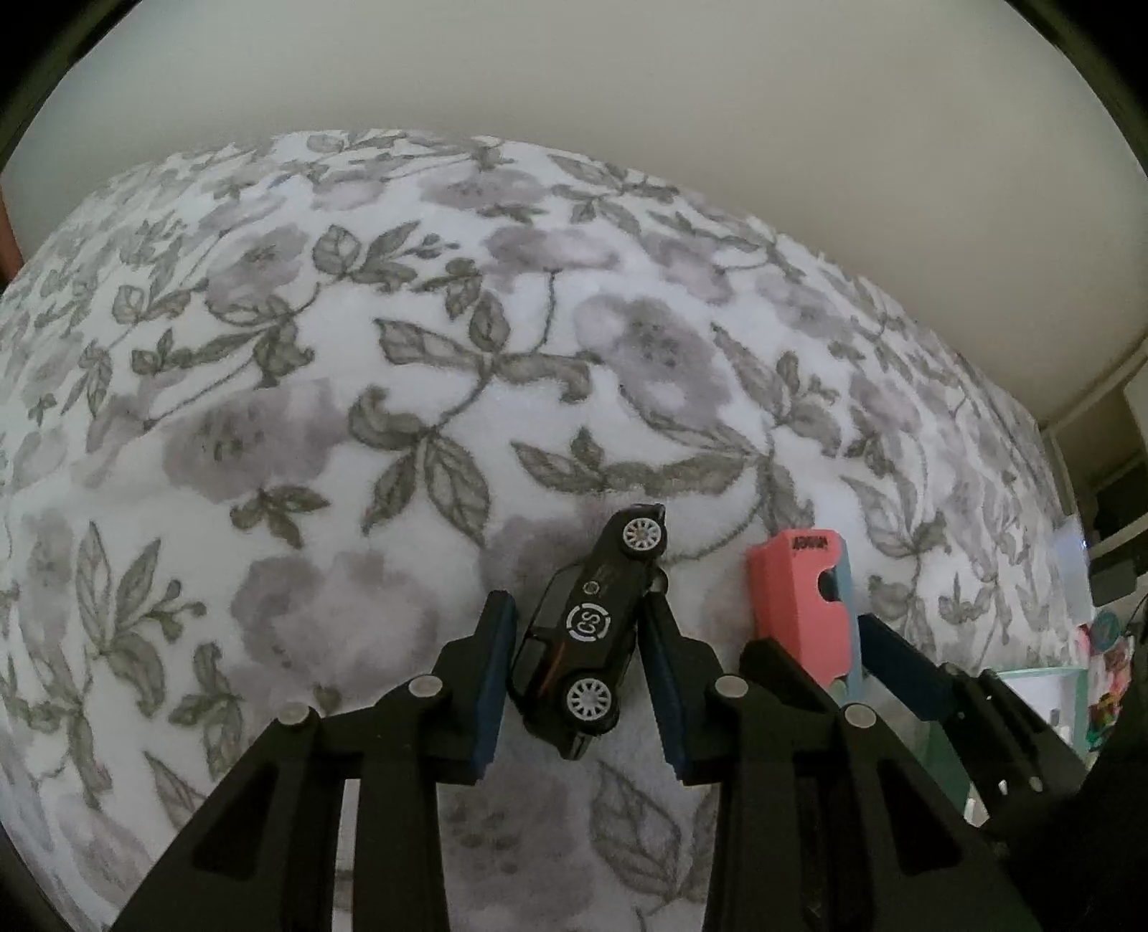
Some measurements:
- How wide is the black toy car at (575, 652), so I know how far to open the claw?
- Approx. 1 inch.
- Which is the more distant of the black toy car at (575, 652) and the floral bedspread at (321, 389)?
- The floral bedspread.
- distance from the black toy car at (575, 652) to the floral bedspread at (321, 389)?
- Approx. 5 inches.
